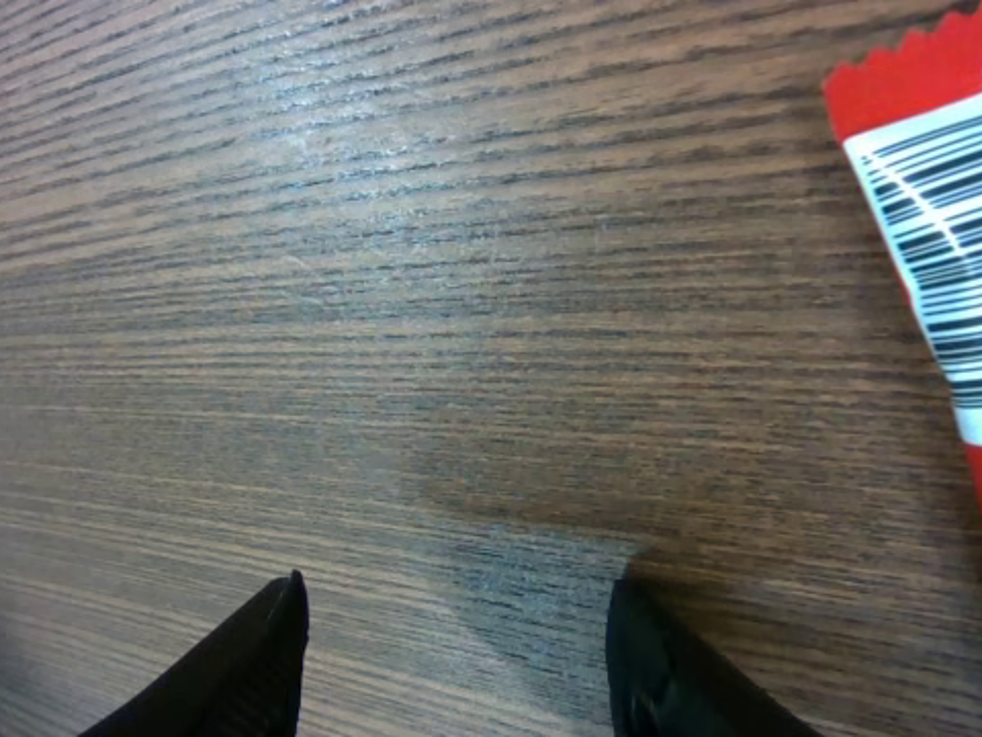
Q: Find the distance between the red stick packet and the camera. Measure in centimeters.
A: 5.9 cm
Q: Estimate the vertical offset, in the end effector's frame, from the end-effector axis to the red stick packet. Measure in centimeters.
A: 6.7 cm up
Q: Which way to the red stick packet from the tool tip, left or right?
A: right
